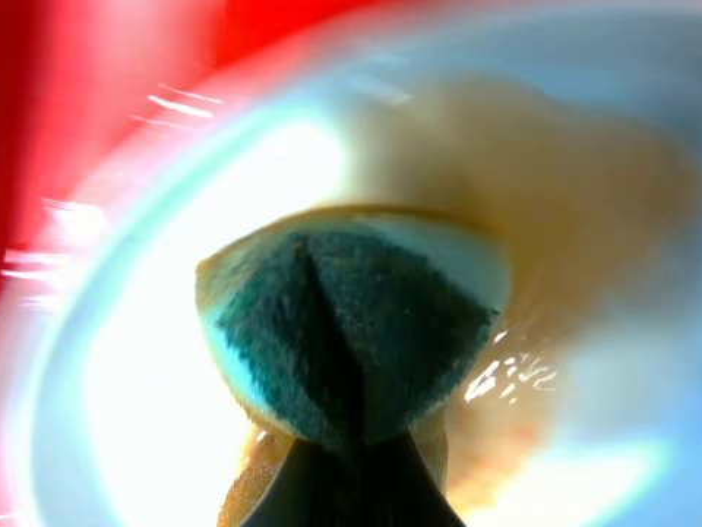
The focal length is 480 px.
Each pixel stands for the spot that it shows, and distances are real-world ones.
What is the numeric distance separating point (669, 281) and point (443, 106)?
0.068 meters

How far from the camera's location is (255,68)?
0.254 ft

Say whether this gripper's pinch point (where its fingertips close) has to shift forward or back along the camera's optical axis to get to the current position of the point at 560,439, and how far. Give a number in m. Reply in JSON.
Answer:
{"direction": "forward", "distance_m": 0.028}

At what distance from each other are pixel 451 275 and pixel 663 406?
0.243ft

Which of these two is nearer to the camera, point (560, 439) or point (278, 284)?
point (278, 284)

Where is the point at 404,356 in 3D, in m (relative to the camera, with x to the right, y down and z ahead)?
(0.010, 0.017, 0.089)

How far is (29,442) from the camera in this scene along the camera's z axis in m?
0.099

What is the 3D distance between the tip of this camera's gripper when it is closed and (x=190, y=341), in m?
0.038

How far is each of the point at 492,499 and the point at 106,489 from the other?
0.097m

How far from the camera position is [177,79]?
0.075m

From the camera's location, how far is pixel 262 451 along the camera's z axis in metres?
0.106

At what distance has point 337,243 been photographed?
8.8 cm

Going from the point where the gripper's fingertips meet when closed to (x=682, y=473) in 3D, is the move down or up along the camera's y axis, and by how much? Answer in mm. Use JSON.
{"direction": "down", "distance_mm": 22}

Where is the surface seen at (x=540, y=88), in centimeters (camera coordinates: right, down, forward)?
(3.4, -3.2, 8.5)

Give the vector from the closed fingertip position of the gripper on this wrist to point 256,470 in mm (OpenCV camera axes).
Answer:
(-22, 13, 12)

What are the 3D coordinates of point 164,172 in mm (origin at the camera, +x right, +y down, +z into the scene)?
(-33, -16, 84)

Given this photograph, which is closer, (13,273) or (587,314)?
(13,273)

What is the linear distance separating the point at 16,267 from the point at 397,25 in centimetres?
8.0

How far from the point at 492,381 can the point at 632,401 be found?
0.129ft

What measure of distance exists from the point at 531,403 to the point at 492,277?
4.0 centimetres

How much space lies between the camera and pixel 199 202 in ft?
0.286

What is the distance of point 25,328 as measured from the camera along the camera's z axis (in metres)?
0.090

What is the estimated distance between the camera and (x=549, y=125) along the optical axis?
0.088 meters

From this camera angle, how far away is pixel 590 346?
4.35 inches
